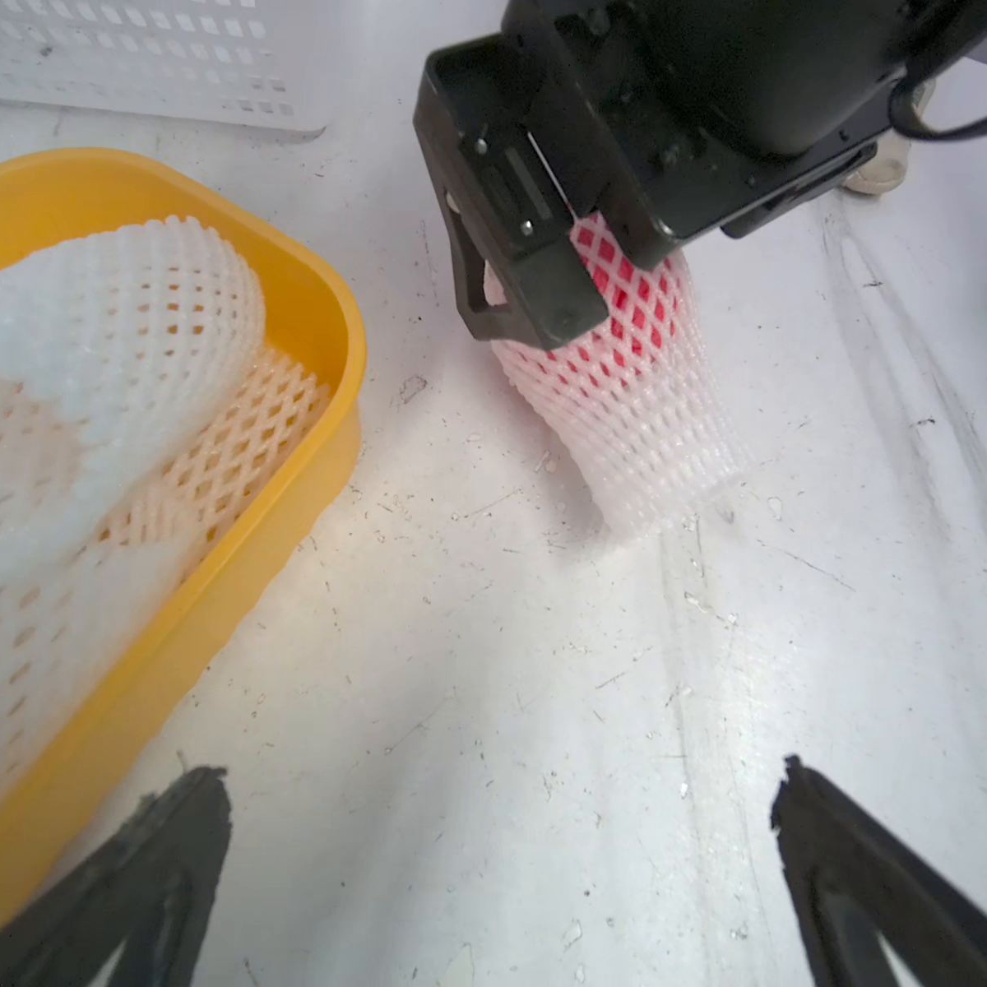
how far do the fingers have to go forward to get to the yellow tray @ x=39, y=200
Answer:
16.8 centimetres
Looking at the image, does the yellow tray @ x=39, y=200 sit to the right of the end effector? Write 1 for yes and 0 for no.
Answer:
0
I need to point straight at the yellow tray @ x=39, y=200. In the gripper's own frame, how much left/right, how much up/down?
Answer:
left by 17.6 centimetres; up by 8.4 centimetres
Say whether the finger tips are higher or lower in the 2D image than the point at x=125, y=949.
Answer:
higher
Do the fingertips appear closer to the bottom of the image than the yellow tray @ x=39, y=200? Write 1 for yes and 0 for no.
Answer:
1
